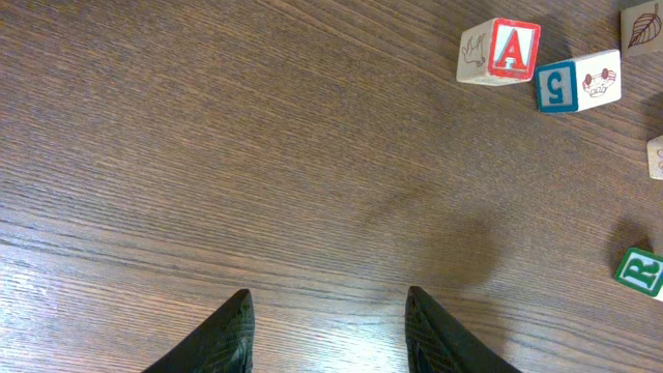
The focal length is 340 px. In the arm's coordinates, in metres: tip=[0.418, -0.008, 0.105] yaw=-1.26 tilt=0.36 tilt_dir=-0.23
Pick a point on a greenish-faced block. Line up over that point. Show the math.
Greenish-faced block: at (638, 274)
Spot straight below the gripper: (294, 214)
Gap right in the image: about 0.259 m
Gap up in the image: about -0.052 m
Image right, in the arm's axes = (cos(yaw), sin(yaw)) = (cos(-1.26), sin(-1.26)) = (0.306, -0.952)
Image up, in the arm's axes = (-sin(yaw), cos(yaw)) = (0.952, 0.306)
Move = gap right * image right + gap up * image up = 0.259 * (0.306, -0.952) + (-0.052) * (0.952, 0.306) = (0.030, -0.262) m
New position = tip + move = (0.418, -0.008) + (0.030, -0.262) = (0.448, -0.270) m
Distance to move = sqrt(0.030^2 + (-0.262)^2) = 0.264 m
Lined up to begin with (within 0.02 m)? 0.264 >= 0.02, so no
